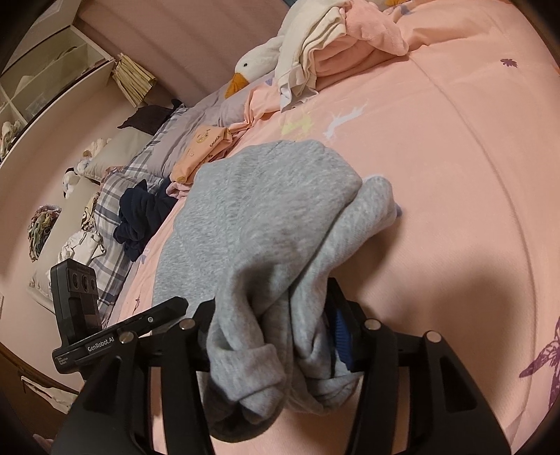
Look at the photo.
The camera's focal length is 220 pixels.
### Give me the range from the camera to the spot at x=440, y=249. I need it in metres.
Estimated at 0.09 m.

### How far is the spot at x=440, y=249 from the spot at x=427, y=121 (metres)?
It comes to 0.13 m.

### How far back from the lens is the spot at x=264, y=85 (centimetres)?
Approximately 43 cm.

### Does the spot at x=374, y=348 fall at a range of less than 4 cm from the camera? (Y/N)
N

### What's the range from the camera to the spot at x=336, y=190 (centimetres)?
Roughly 10 cm from the viewpoint.

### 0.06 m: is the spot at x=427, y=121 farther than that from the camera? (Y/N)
Y

